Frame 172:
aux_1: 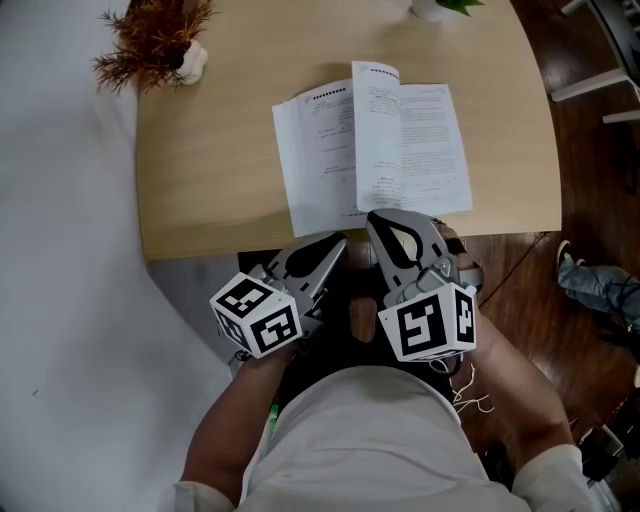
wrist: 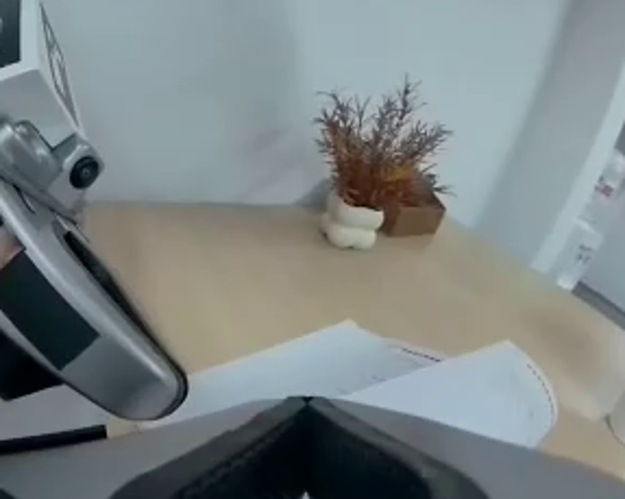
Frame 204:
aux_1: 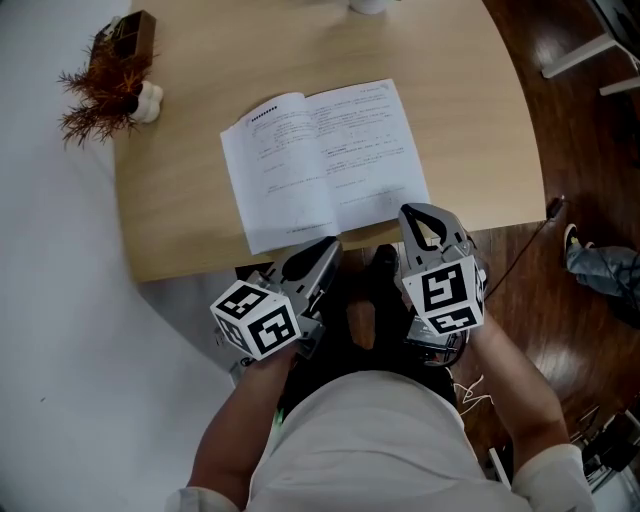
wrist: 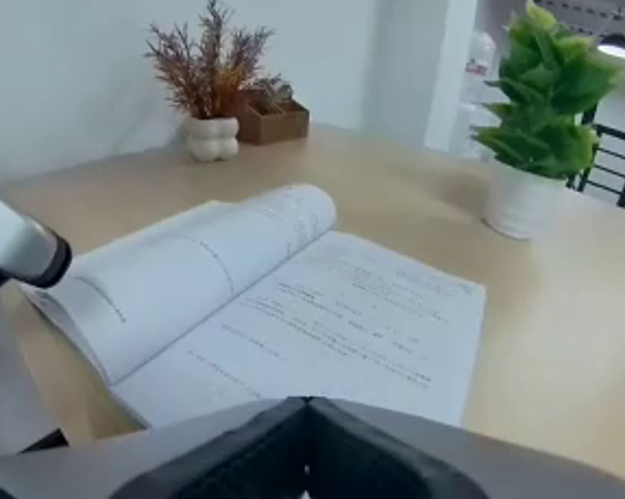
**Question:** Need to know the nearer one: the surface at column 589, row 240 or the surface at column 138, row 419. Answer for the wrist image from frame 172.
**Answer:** the surface at column 138, row 419

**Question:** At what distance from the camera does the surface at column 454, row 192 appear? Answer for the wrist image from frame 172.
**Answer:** 41.3in

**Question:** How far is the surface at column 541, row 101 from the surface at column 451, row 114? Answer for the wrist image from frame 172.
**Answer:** 24.4in

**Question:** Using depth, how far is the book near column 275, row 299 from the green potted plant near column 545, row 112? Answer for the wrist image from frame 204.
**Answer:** 14.8in

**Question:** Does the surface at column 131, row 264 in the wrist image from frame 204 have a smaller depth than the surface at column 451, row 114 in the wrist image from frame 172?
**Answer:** yep

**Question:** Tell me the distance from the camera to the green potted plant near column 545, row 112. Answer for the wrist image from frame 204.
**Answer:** 12.9in

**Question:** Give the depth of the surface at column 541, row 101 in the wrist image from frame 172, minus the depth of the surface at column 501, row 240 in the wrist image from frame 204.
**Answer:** 27.1in

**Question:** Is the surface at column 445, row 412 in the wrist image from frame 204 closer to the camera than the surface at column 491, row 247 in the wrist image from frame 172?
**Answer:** yep

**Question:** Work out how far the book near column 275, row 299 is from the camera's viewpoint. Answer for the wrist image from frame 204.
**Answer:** 9.9in

